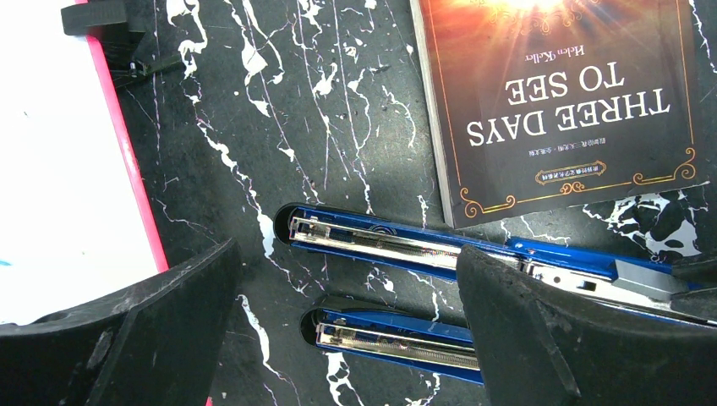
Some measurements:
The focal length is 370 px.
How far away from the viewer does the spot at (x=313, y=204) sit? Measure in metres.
0.232

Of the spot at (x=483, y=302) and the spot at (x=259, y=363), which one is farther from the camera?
spot at (x=259, y=363)

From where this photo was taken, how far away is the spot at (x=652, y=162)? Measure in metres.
0.200

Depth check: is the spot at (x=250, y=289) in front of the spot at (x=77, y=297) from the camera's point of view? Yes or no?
No.

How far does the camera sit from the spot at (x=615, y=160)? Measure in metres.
0.202

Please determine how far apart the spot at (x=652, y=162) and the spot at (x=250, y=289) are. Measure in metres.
0.250

